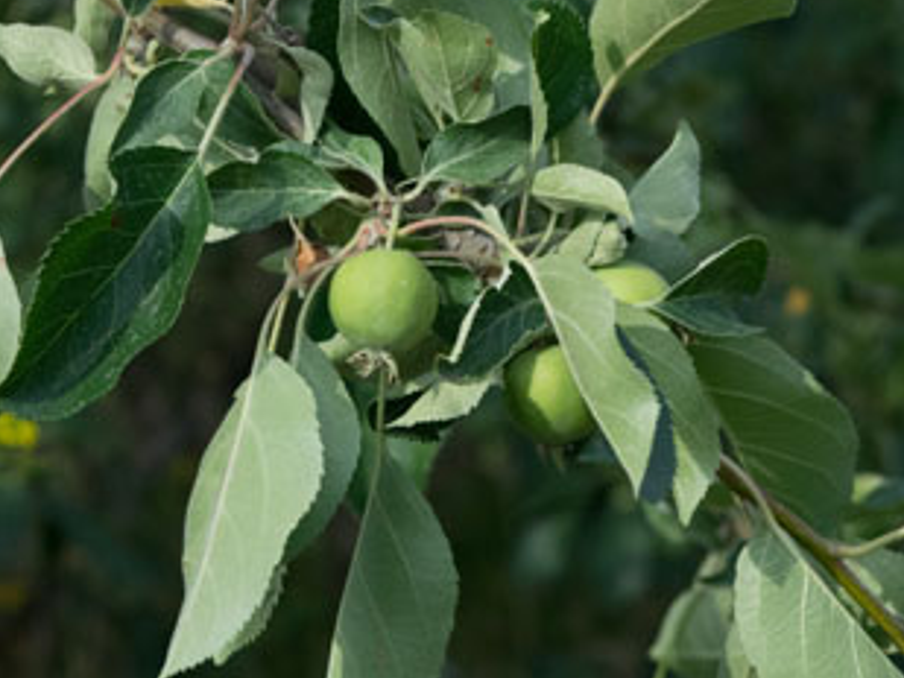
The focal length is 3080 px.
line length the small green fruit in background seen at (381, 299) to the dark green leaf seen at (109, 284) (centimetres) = 6.9
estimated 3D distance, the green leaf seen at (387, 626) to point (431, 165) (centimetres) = 11.9
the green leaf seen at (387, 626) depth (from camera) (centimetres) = 78.4
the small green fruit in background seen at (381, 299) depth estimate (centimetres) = 74.3
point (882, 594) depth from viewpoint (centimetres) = 85.9
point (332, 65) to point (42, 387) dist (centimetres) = 13.3
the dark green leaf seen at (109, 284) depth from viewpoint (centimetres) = 75.6
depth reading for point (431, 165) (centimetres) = 79.3
